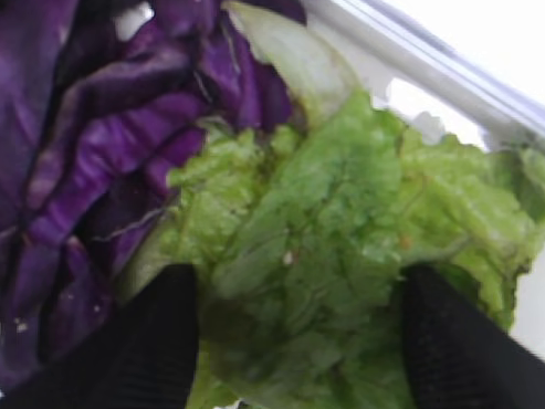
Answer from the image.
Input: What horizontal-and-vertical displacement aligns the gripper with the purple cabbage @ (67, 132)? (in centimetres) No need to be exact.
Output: Needs 5 cm left and 3 cm up to point at the purple cabbage @ (67, 132).
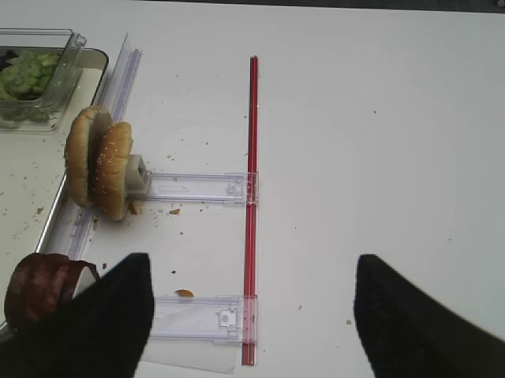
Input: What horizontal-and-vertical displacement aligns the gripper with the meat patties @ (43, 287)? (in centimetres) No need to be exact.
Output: Needs 15 cm left and 10 cm down to point at the meat patties @ (43, 287).
